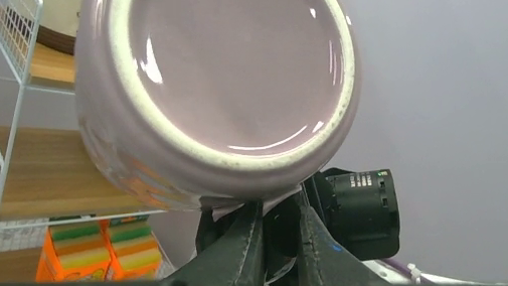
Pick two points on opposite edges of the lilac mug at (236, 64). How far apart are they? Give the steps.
True size: about 7.8 cm
Edges: (76, 64), (357, 64)
Size in the image = 357 - 76 = 281 px
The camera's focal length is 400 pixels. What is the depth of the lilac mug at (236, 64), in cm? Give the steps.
Depth = focal length * true size / size in the image = 400 * 7.8 / 281 = 11.1 cm
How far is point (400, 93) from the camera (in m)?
0.621
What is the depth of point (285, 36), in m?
0.112
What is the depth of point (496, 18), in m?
0.547
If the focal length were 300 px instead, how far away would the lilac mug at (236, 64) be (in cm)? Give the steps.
Depth = focal length * true size / size in the image = 300 * 7.8 / 281 = 8.3 cm
